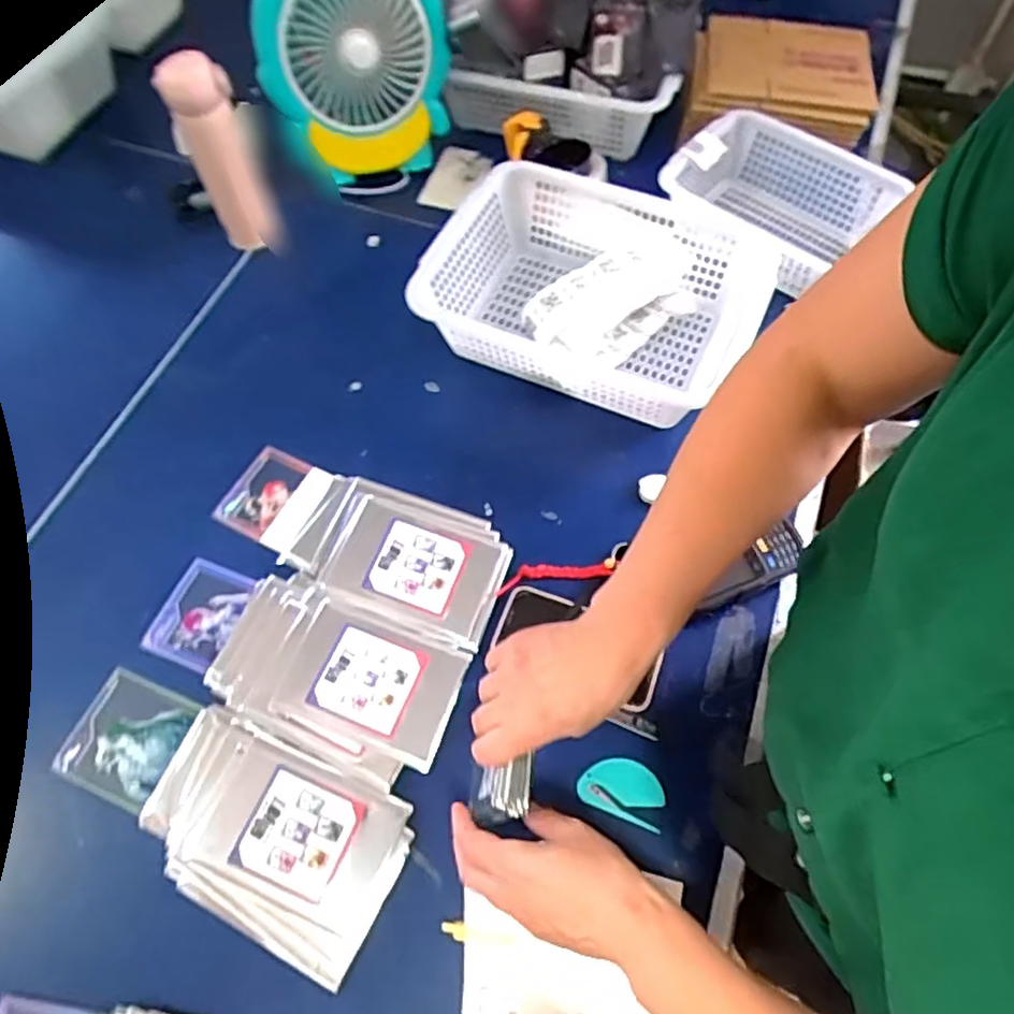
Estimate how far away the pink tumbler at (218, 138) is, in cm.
82.1
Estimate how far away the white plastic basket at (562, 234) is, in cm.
79.0
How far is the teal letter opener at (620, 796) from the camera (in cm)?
59.1
